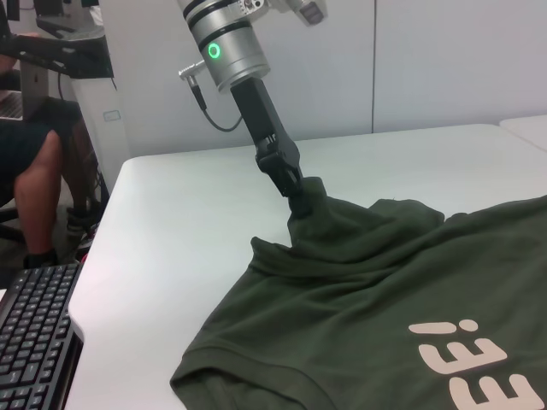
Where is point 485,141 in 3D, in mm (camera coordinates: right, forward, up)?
(304, 767, 96)

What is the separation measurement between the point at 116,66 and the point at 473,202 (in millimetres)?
524

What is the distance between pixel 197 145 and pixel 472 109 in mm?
446

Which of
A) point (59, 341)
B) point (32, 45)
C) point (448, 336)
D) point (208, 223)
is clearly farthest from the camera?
point (32, 45)

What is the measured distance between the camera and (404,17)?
0.763 metres

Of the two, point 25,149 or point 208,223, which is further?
point 25,149

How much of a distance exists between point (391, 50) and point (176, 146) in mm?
362

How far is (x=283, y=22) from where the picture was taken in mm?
751

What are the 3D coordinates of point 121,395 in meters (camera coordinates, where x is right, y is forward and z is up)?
(-0.107, 0.358, -0.130)

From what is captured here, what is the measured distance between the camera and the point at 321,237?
0.489 m

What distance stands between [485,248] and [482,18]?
17.43 inches

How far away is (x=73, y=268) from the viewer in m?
0.871

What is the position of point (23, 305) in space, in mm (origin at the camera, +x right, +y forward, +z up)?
(-383, 786, -149)

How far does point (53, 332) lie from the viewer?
72.3cm

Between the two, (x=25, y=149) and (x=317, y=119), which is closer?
(x=317, y=119)

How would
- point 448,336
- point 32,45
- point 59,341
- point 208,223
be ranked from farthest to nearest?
1. point 32,45
2. point 59,341
3. point 208,223
4. point 448,336

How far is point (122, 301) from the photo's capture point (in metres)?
0.459

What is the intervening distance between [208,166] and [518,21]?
510mm

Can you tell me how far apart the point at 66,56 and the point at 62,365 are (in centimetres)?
110.0

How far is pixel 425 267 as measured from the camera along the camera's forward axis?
1.512 feet

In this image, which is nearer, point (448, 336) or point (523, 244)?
point (448, 336)

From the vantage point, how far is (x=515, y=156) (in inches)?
27.83

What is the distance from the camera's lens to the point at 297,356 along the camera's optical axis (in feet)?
1.239
